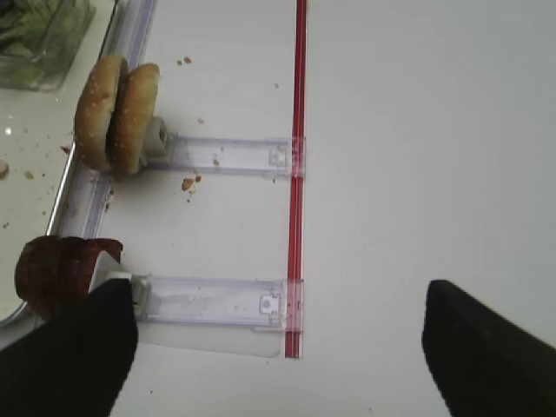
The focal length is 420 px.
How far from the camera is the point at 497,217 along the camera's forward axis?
0.355 meters

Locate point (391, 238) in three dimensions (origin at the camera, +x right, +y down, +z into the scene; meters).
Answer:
(0.090, 0.035, 0.345)

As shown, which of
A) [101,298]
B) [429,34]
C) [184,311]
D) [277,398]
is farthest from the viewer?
[429,34]

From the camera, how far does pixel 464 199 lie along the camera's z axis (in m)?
0.362

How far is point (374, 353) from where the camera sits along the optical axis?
0.307m

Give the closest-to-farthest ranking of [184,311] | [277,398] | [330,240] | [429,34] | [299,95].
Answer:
[277,398]
[184,311]
[330,240]
[299,95]
[429,34]

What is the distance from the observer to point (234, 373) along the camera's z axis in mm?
299

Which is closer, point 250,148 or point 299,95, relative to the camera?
point 250,148

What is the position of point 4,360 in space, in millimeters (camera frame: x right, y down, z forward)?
(-50, 30, 78)

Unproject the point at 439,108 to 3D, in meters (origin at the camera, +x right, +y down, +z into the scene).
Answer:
(0.151, -0.083, 0.405)

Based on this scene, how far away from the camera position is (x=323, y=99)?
1.338 feet

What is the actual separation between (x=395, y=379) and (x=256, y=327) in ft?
0.341

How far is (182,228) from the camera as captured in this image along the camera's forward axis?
1.135ft

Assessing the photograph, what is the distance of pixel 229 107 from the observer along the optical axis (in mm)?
401

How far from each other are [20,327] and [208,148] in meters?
0.197

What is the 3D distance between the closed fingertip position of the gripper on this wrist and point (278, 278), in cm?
21.2

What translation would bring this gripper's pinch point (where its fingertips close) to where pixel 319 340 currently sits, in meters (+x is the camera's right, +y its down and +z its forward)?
(0.028, 0.073, 0.190)

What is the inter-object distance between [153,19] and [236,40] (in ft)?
0.308

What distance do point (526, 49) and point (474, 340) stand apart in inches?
17.81

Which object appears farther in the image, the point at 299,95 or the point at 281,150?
the point at 299,95

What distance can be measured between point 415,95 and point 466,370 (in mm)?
364

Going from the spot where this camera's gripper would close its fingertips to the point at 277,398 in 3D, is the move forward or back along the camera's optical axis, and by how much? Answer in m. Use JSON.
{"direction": "forward", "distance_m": 0.174}

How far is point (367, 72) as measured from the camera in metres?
0.425

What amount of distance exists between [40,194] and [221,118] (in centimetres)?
16.5

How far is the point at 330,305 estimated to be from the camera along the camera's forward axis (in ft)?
1.052

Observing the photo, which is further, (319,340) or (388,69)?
(388,69)

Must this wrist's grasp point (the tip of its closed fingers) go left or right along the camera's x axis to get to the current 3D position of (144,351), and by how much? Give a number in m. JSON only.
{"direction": "left", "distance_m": 0.035}
